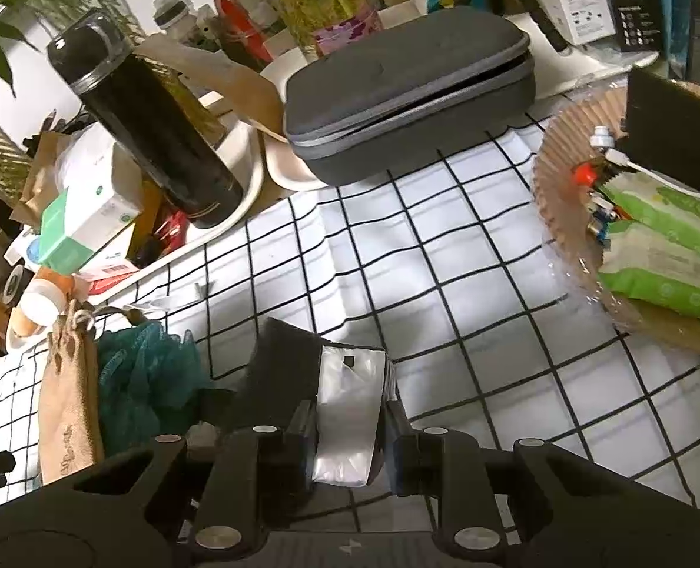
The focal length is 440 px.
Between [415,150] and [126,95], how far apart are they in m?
0.236

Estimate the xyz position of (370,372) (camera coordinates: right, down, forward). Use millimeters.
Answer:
(6, 26, 126)

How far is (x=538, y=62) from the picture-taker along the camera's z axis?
1.234 ft

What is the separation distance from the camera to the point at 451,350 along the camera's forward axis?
0.874ft

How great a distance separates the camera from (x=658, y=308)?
8.37 inches

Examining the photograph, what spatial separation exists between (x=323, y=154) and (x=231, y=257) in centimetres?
13.6

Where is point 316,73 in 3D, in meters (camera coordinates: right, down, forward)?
(-0.031, -0.193, 0.372)

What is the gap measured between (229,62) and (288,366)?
0.331 m

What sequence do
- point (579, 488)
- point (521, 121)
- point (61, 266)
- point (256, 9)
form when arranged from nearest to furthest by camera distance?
point (579, 488), point (521, 121), point (61, 266), point (256, 9)

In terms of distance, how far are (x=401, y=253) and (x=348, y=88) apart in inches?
5.48

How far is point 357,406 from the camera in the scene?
12.3cm

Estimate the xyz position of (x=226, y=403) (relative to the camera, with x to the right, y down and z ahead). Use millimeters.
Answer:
(-80, 76, 269)

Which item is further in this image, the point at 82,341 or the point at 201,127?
the point at 201,127

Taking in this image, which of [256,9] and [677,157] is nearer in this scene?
[677,157]

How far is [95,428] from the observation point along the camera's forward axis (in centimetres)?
20.0

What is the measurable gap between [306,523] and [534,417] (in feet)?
0.490

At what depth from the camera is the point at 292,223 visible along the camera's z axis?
0.384m

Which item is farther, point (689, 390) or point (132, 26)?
point (132, 26)

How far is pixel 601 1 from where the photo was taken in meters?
0.307

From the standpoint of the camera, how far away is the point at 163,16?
664mm

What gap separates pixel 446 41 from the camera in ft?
1.015

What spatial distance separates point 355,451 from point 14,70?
3.943ft

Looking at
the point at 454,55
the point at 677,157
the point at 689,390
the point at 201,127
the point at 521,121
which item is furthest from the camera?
the point at 201,127
